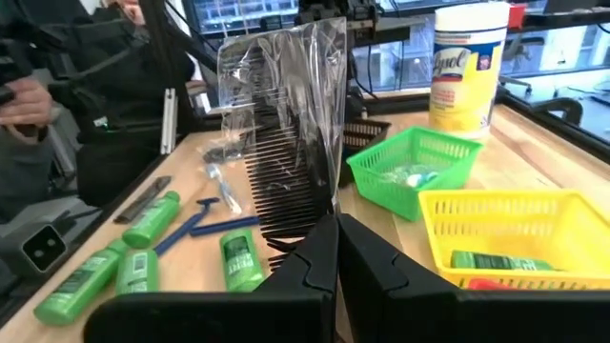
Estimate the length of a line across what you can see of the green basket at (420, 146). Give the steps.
Physical size ≈ 16.5 cm
Edges: (365, 197), (477, 143)
Size in the image = √((477 − 365)² + (197 − 143)²) = 124 px
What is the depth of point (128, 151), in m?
0.77
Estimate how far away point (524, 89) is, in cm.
306.5
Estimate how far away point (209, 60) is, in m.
0.66
